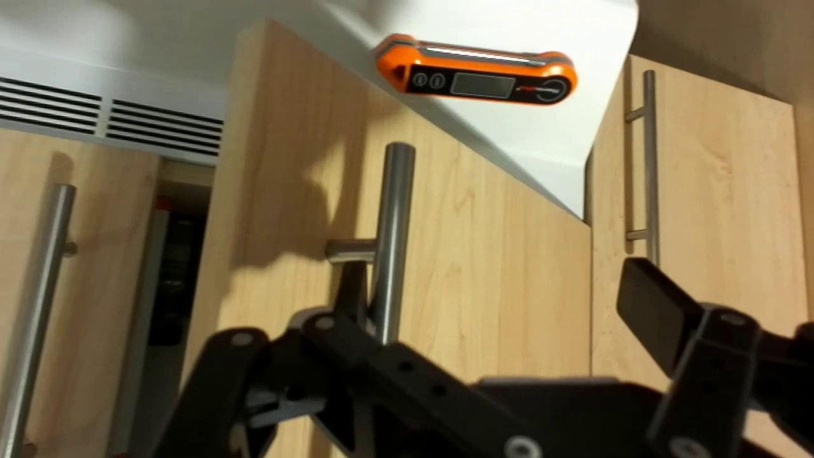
- If the arm picks up objects in order from the right of the image to the left, which does it grab first, the folding orange thermometer or the metal handle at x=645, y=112?
(a) the folding orange thermometer
(b) the metal handle
- b
- Sliding the metal handle straight sideways out of the frame, which way is the shorter trip, right or left?
(a) right
(b) left
- a
